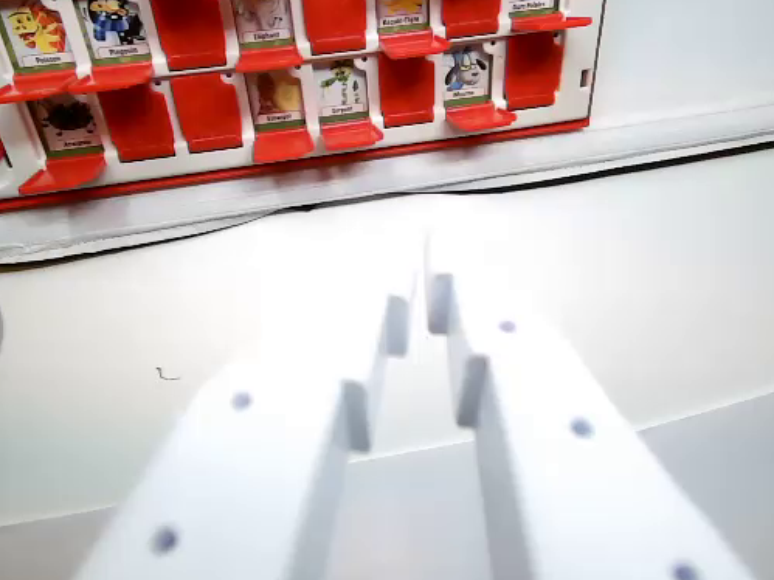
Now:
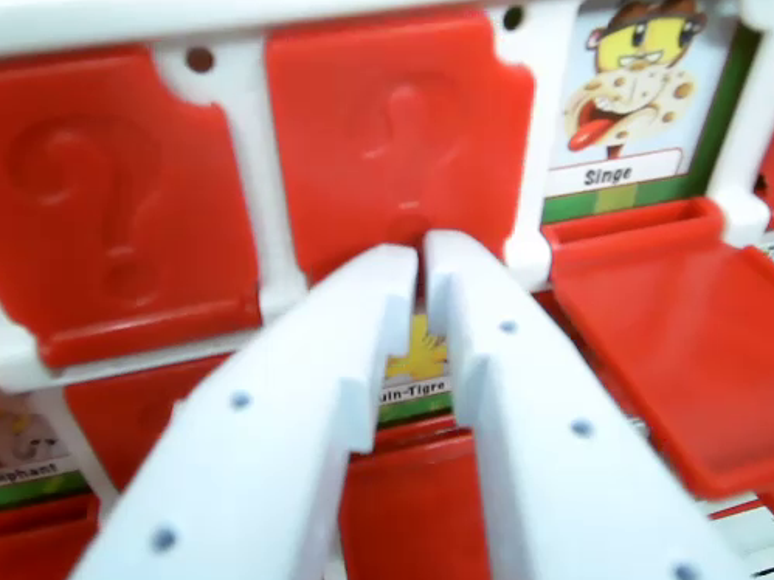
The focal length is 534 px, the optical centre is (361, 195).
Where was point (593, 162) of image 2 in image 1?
out of view
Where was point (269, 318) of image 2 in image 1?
out of view
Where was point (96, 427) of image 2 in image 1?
out of view
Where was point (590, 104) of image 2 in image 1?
out of view
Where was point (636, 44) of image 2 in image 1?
out of view
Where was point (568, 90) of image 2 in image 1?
out of view
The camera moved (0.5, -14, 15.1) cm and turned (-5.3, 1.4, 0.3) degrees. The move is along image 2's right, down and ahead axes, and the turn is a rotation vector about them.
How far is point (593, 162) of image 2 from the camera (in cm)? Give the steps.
Match in image 1: out of view, so can't triangulate
Depth by eye ≈ 7.4 cm
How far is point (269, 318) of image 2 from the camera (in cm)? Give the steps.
Match in image 1: out of view, so can't triangulate
Depth by eye ≈ 6.6 cm
